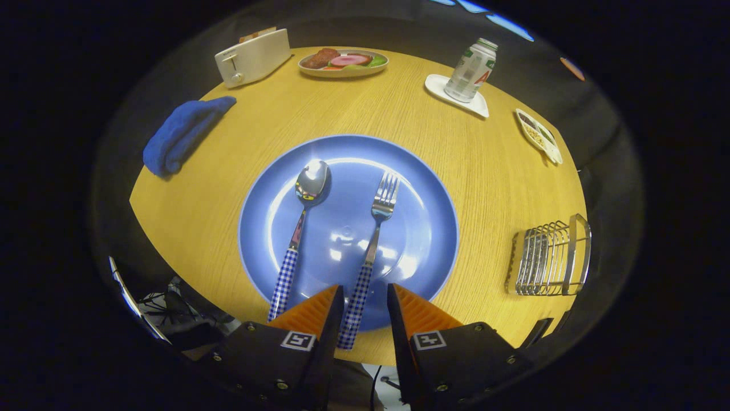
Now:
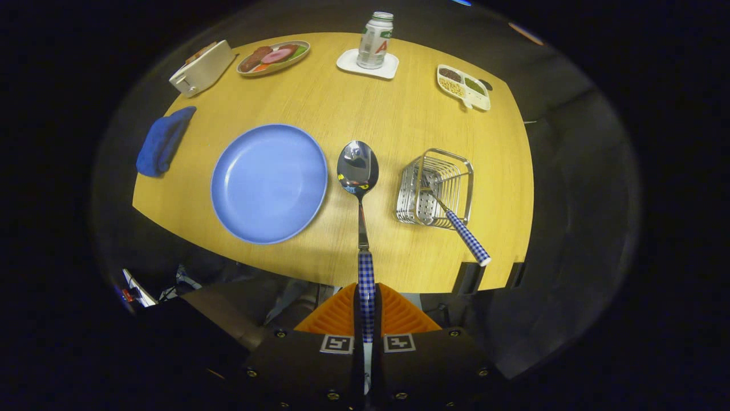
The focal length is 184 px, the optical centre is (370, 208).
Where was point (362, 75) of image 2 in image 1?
[454, 106]
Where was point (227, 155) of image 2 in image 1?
[272, 170]
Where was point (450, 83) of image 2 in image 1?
[532, 131]
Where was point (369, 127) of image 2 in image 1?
[483, 173]
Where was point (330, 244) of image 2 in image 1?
hidden
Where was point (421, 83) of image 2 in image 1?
[508, 128]
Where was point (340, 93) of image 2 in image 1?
[441, 123]
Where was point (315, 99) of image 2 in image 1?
[412, 122]
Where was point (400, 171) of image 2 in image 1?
[515, 234]
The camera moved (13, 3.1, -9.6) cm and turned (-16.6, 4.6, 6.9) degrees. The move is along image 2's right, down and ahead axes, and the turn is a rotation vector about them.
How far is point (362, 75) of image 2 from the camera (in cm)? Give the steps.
Match in image 1: (454, 106)
Lens distortion: too large to triangulate
Depth by eye ≈ 29.9 cm
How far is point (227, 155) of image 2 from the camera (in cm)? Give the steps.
Match in image 1: (272, 170)
Lens distortion: too large to triangulate
Depth by eye ≈ 22.8 cm
